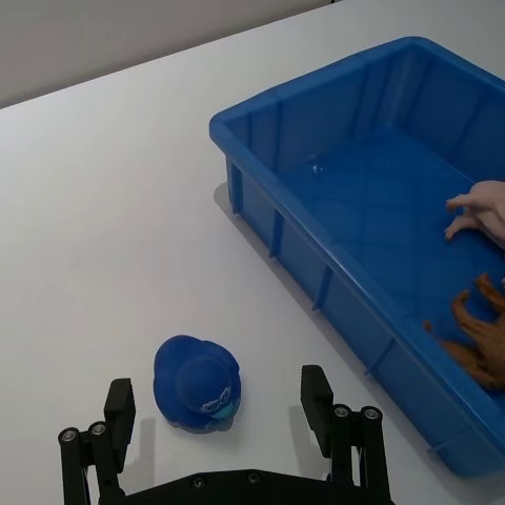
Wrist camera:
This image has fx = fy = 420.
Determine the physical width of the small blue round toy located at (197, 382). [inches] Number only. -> 1.8
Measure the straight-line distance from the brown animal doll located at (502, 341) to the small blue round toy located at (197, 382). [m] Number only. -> 0.150
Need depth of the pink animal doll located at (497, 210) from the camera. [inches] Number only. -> 9.9
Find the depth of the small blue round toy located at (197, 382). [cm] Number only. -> 18.8
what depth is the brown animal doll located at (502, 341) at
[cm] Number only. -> 20.1
